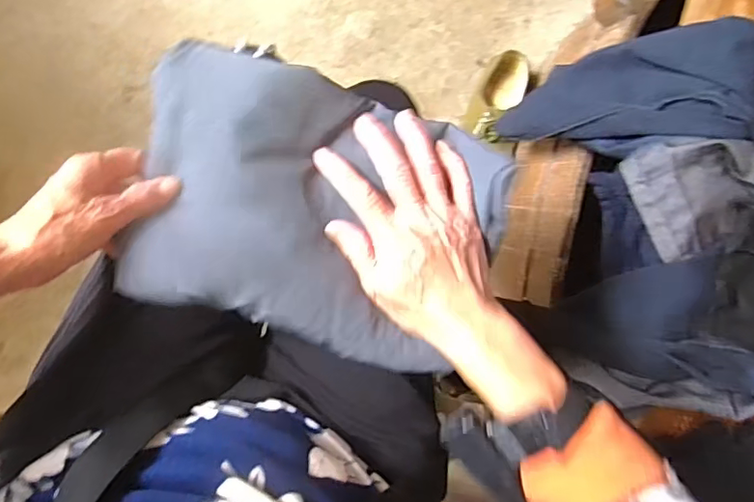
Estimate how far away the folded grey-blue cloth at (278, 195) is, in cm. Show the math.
Edge pixels: (146, 148), (497, 249)
Actual size ≈ 26.7 cm
Apparent size = √((497 - 146)² + (249 - 148)²) = 365 px
Focal length ≈ 540 px
Depth = focal length × actual size / apparent size = 540 × 26.7 / 365 = 39.5 cm
